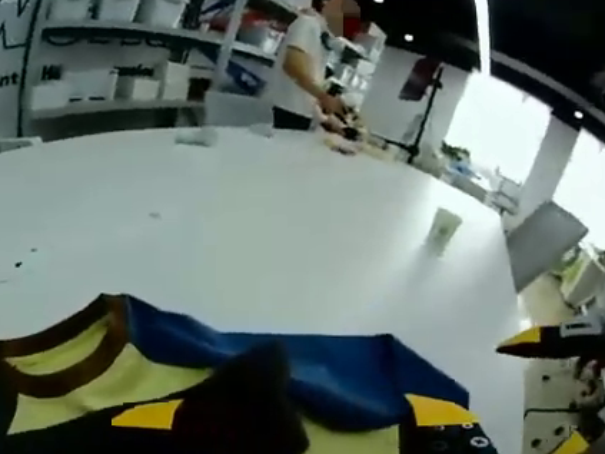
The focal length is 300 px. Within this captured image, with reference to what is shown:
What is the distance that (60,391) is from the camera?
0.148 metres

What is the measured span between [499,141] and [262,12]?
4.404 metres

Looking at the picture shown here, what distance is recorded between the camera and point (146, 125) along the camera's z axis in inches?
95.79

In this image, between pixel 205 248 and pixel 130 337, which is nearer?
pixel 130 337

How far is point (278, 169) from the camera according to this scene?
0.832m

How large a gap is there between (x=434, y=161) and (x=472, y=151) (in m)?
2.484

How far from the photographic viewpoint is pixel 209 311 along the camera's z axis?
11.77 inches

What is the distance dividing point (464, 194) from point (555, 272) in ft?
12.640

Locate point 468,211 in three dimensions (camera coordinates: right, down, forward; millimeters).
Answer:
(730, -87, 1205)

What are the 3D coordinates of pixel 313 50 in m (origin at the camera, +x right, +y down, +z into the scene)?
(0.064, -0.987, 1.496)

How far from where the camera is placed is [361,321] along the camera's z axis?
0.353 meters

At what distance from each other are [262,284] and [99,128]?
2.487 meters

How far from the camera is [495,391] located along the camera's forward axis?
0.289 meters

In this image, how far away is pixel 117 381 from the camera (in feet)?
0.585

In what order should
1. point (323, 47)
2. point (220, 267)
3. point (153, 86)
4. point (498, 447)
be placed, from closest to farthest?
1. point (498, 447)
2. point (220, 267)
3. point (323, 47)
4. point (153, 86)

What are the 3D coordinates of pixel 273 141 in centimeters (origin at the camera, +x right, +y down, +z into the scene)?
(-11.3, -34.6, 118.8)

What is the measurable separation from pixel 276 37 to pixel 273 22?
655 millimetres

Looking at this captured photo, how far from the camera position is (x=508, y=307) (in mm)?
511

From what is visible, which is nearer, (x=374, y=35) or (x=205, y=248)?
(x=205, y=248)

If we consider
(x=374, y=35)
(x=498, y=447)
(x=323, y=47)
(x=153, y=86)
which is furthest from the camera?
(x=374, y=35)

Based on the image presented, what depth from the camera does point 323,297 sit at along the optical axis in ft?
1.241

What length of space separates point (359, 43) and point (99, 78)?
3698mm
